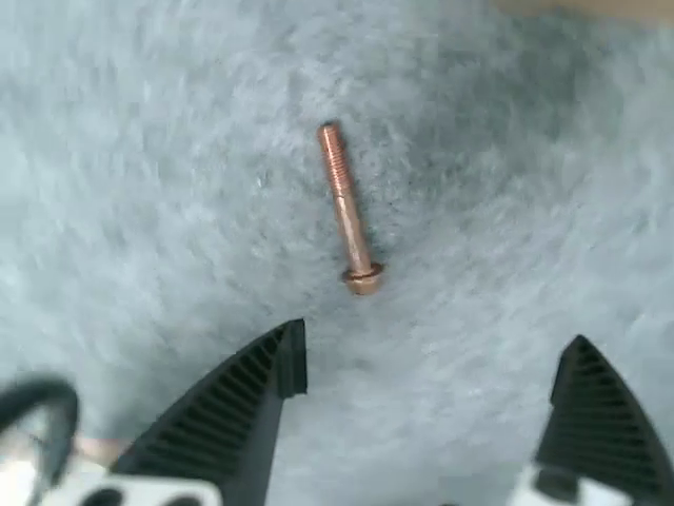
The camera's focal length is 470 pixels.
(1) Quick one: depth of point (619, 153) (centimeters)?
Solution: 21.9 centimeters.
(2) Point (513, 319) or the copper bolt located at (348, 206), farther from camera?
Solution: Point (513, 319).
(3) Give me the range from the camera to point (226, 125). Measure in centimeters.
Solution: 19.9 centimeters.
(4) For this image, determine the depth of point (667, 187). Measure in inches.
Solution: 8.9 inches.
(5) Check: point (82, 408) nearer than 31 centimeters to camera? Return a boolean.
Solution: True
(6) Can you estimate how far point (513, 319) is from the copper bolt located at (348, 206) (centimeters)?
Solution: 10.7 centimeters.
